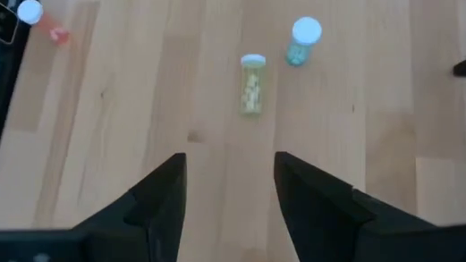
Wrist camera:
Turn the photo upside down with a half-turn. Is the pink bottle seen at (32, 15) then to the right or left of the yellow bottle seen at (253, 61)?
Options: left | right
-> right
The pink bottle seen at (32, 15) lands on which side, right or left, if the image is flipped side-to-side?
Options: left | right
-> right
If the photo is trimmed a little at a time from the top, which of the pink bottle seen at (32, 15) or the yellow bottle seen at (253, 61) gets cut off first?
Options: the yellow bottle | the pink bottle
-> the pink bottle
